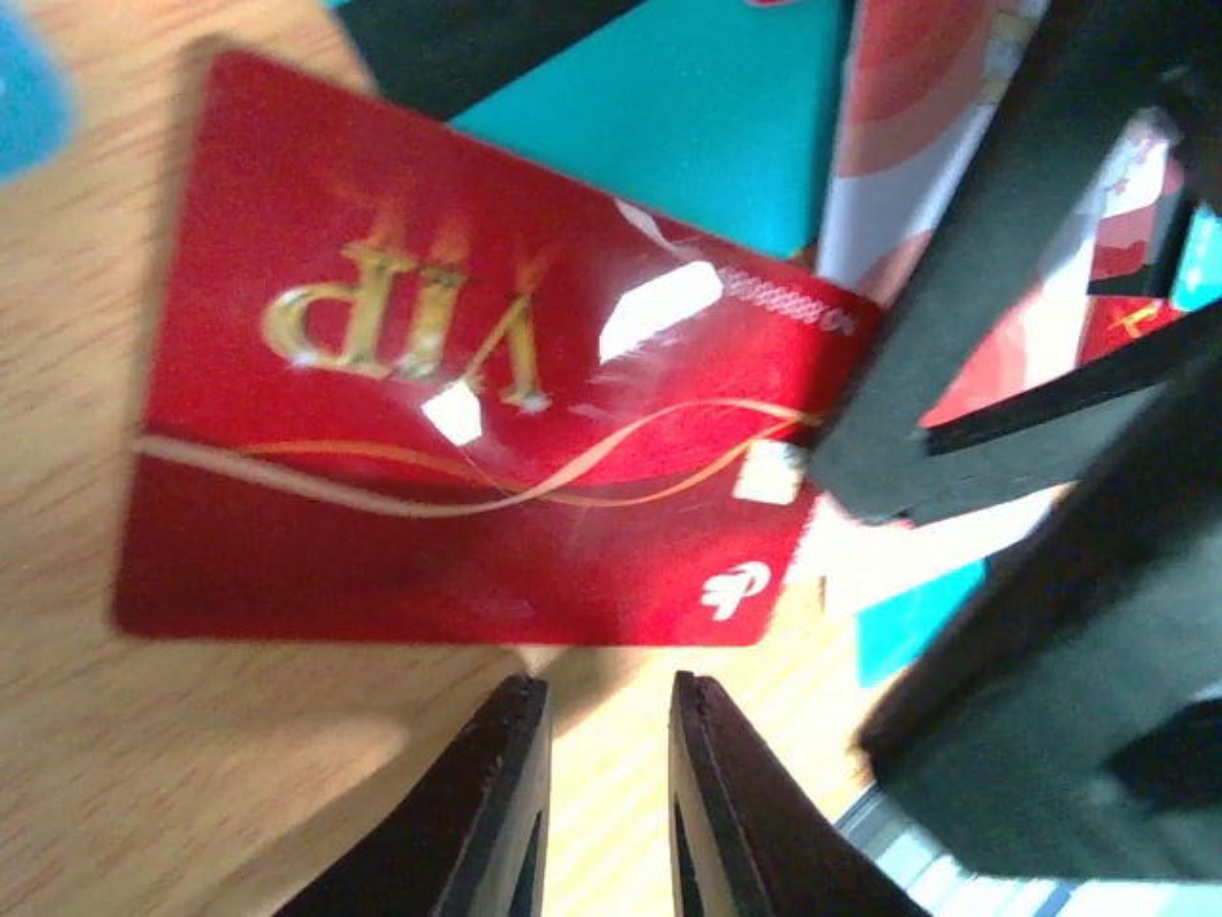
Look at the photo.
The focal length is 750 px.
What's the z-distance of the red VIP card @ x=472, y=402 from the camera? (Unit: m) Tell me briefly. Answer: Somewhere near 0.078 m.
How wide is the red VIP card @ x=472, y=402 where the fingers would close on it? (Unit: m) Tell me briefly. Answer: My estimate is 0.052 m.
